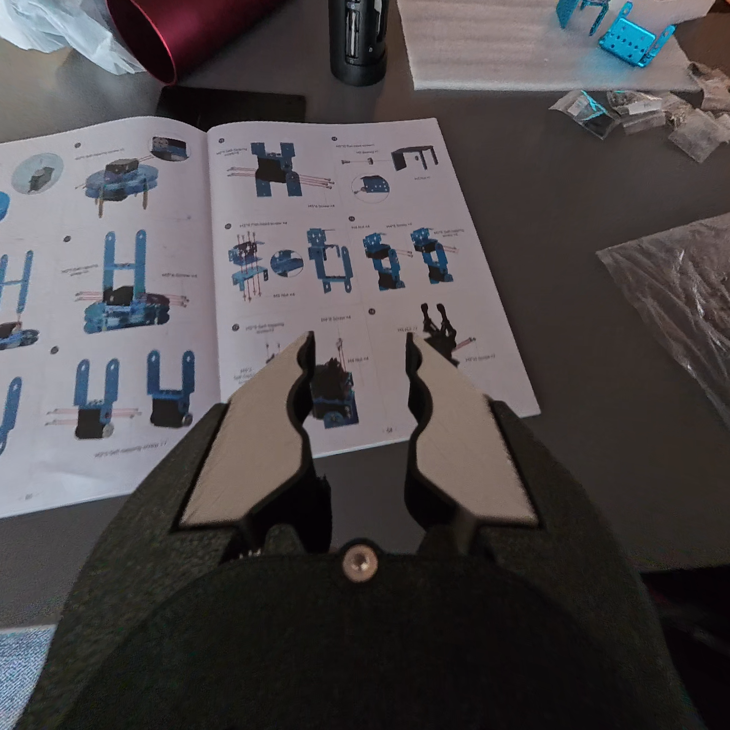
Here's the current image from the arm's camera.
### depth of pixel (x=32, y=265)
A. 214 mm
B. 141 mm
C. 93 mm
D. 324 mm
A.

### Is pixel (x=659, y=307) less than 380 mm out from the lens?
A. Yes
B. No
A.

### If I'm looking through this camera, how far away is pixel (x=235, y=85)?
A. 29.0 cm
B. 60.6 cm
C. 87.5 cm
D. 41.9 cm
A.

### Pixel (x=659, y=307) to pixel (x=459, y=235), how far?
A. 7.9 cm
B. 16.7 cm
B.

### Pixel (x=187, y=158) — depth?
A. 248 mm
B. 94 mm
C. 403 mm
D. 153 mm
A.

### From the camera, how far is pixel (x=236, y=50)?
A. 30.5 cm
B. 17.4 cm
A.

